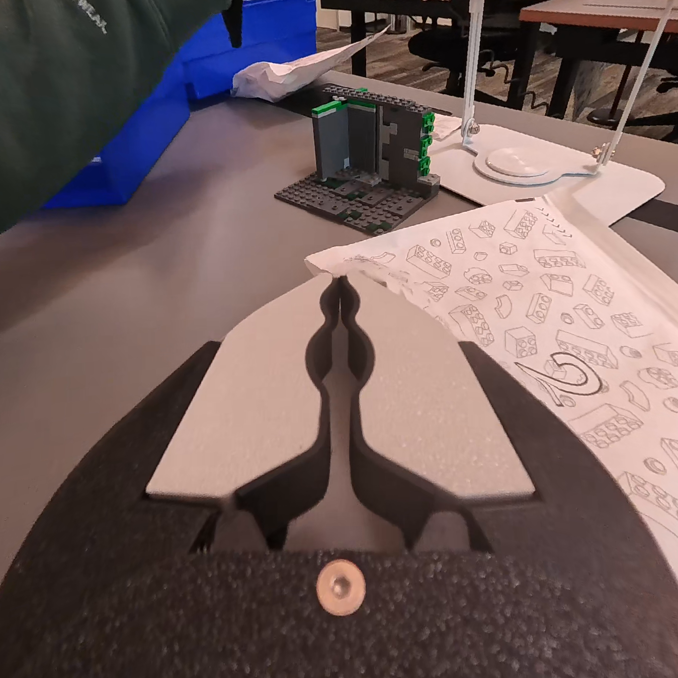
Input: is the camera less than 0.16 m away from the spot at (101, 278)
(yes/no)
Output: no
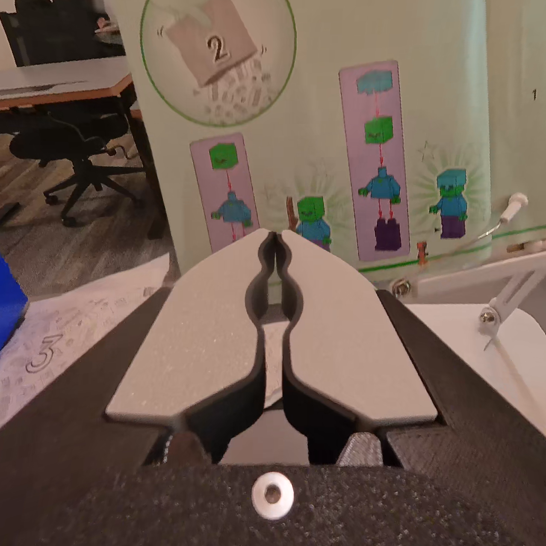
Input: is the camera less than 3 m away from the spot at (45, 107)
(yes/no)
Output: yes
